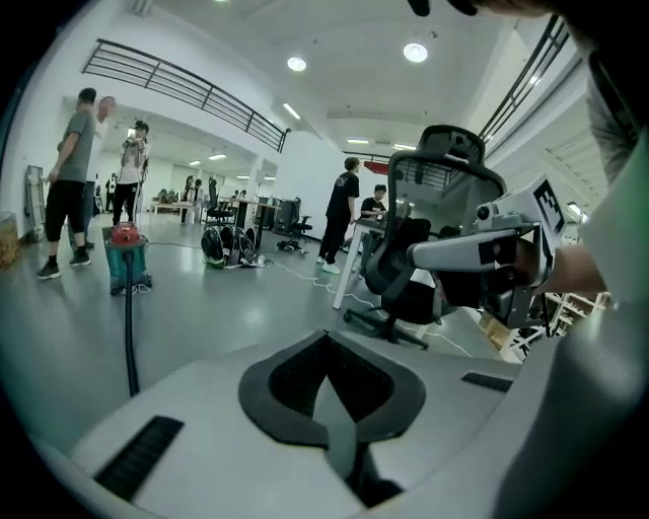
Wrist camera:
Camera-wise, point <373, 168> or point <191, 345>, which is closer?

Going with point <191, 345>.

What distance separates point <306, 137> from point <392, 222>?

Close to 5.65 metres.

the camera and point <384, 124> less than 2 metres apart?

no

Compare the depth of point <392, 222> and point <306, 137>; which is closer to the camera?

The closer one is point <392, 222>.

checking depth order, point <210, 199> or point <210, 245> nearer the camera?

Point <210, 245>, by the look of it.

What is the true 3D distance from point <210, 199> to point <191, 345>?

About 3.39 metres.

